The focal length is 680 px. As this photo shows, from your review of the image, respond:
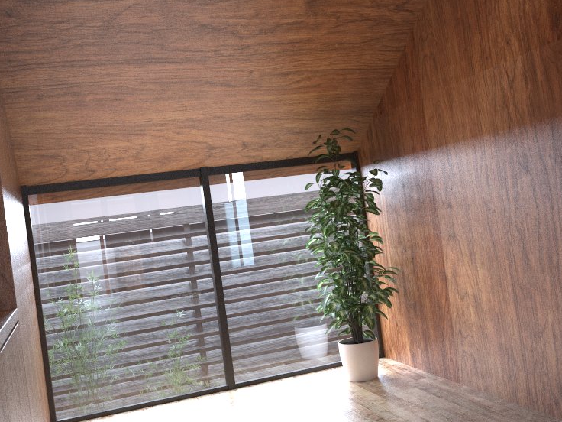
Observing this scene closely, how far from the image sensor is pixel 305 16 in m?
3.79

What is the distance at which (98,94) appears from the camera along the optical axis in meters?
3.87

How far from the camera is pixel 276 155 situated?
485cm

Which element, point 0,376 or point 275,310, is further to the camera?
point 275,310

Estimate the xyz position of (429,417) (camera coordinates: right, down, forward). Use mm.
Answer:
(781, 1085, 3558)

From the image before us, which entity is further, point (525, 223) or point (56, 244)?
point (56, 244)

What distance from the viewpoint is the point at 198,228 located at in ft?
15.5

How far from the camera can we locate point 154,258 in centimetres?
463

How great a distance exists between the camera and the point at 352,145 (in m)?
5.01

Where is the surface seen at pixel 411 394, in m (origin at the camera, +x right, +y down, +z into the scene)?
(0.78, 1.09, 4.03)

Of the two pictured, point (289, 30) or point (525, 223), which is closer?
point (525, 223)

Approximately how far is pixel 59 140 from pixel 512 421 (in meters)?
2.98

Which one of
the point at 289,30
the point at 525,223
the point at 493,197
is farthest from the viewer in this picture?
the point at 289,30

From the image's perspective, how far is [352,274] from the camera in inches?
177

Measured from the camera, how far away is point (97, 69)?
12.2ft

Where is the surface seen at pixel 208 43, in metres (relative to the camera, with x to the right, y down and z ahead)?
(-0.40, -0.93, 3.77)

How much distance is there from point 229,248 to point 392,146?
134 centimetres

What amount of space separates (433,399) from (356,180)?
1.49 metres

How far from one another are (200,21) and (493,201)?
6.00 ft

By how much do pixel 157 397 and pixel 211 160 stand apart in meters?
1.65

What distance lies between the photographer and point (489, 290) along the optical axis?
3702 millimetres

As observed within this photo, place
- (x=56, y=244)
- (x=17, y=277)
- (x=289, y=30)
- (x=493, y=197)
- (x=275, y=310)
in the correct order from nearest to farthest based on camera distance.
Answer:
1. (x=17, y=277)
2. (x=493, y=197)
3. (x=289, y=30)
4. (x=56, y=244)
5. (x=275, y=310)

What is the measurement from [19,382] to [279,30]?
2320 millimetres
